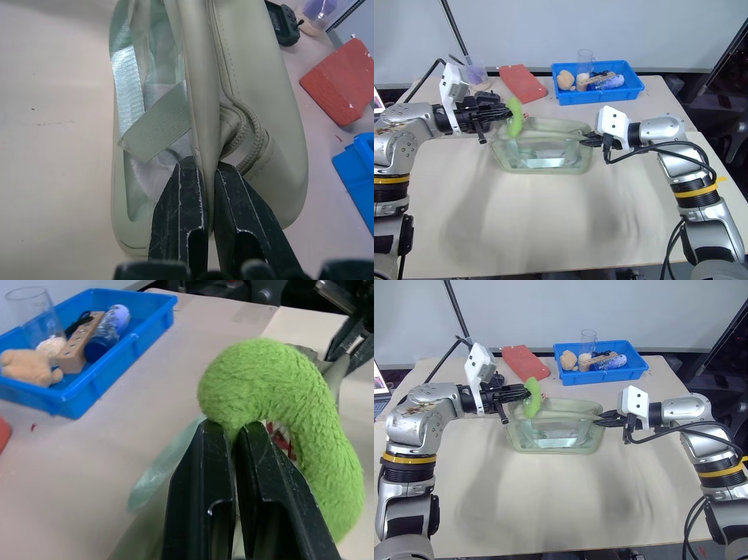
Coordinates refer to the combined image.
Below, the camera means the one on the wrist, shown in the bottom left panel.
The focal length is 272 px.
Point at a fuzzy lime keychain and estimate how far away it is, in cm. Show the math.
Location: (287, 403)
Edge pixels: (220, 353), (364, 490)
Size in the image = sqrt((364 - 220)**2 + (490 - 353)**2) = 199 px
Real size ~ 7.0 cm
Depth = focal length * real size / size in the image = 272 * 7.0 / 199 = 9.6 cm
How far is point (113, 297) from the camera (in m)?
0.62
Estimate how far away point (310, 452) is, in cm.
9.1
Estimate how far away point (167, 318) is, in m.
0.56
